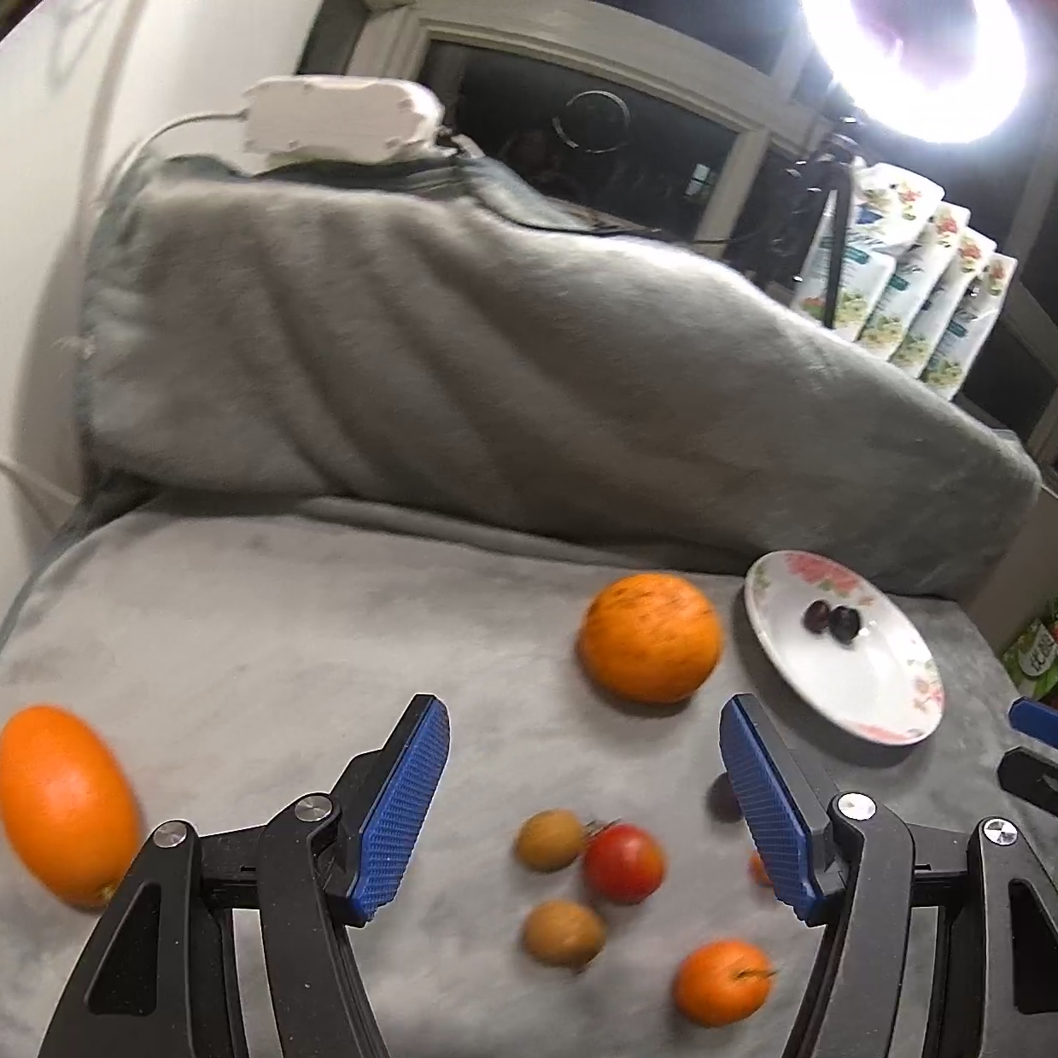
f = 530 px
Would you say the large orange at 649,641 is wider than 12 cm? Nope
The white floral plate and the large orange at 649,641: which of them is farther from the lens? The white floral plate
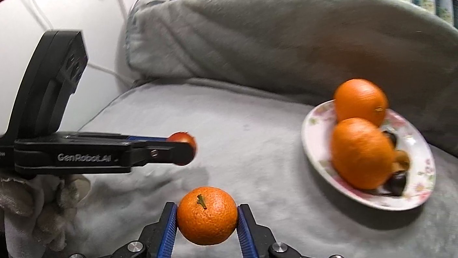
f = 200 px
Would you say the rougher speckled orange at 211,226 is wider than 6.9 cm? Nope
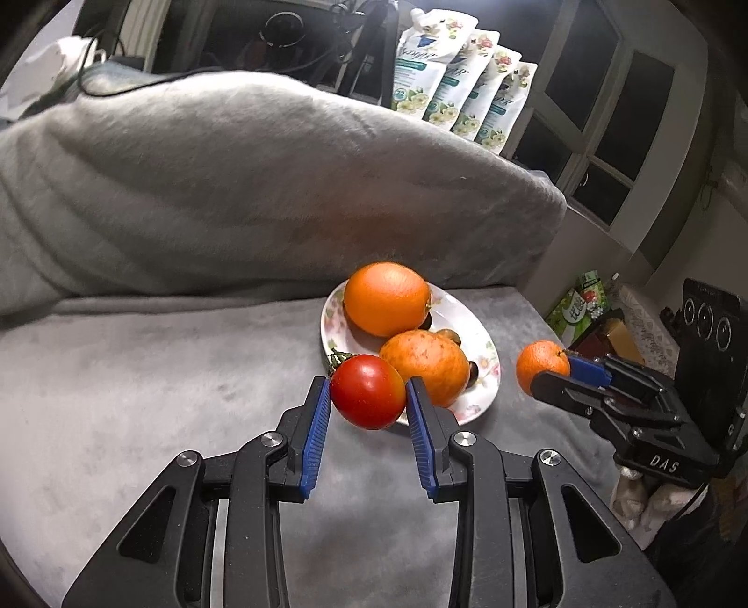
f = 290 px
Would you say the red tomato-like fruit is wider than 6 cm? Nope
